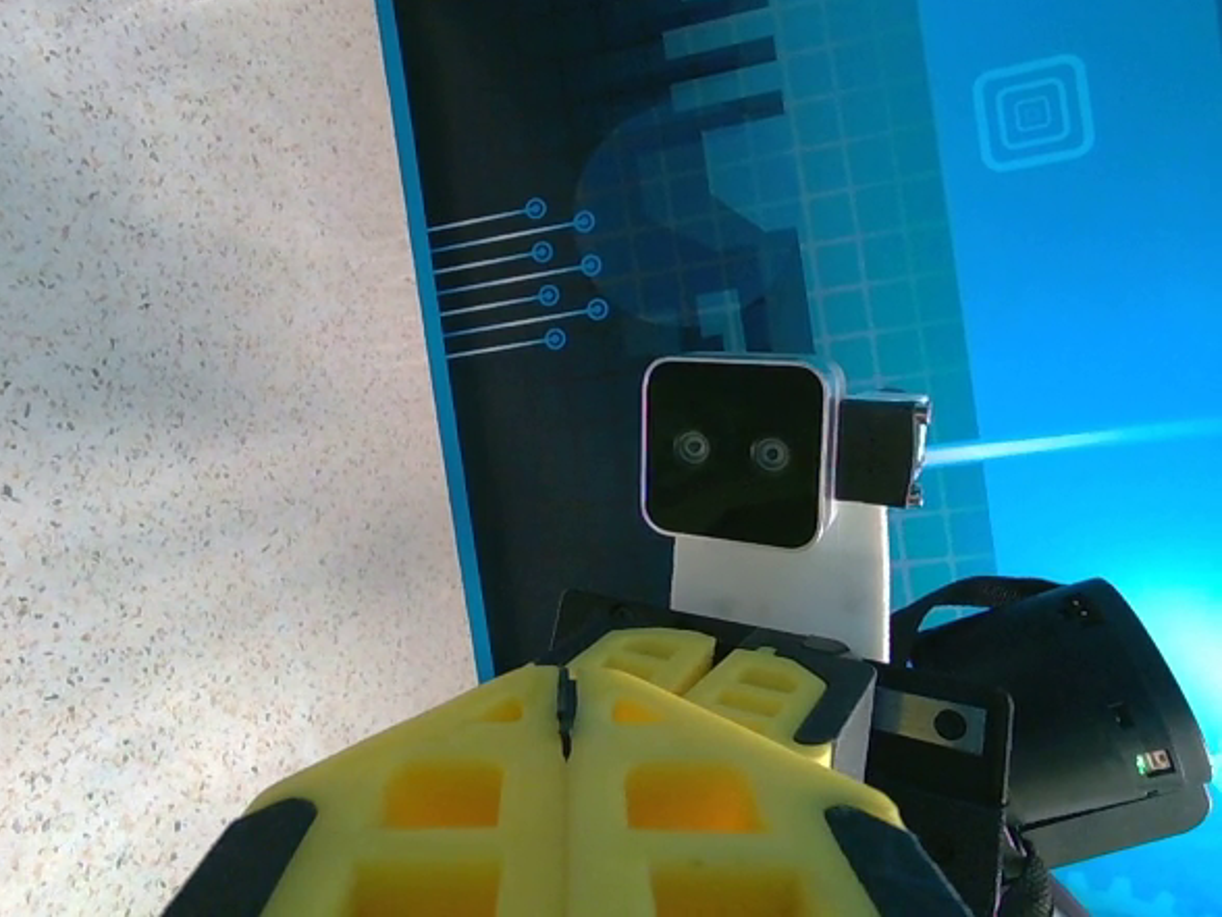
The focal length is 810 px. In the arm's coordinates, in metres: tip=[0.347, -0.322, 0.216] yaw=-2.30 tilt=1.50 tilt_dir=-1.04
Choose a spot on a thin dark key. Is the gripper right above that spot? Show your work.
Thin dark key: pixel (562, 705)
Going straight down, the gripper lands: left of the image
Offset right in the image ≈ -0.014 m, after correcting for the viewing angle (in raw pixels, the point is right of the landing spot)
Offset up in the image ≈ -0.006 m
Image right, in the arm's axes = (cos(yaw), sin(yaw)) = (cos(-2.30), sin(-2.30)) = (-0.666, -0.746)
Image up, in the arm's axes = (-sin(yaw), cos(yaw)) = (0.746, -0.666)
Move = offset right · image right + offset up · image up = -0.014 · (-0.666, -0.746) + (-0.006) · (0.746, -0.666) = (0.005, 0.014) m
New position = tip + move = (0.347, -0.322) + (0.005, 0.014) = (0.352, -0.308) m
Length of the move = √(0.005² + 0.014²) = 0.015 m
Lined up (within 0.02 m)? 0.015 < 0.02, so yes
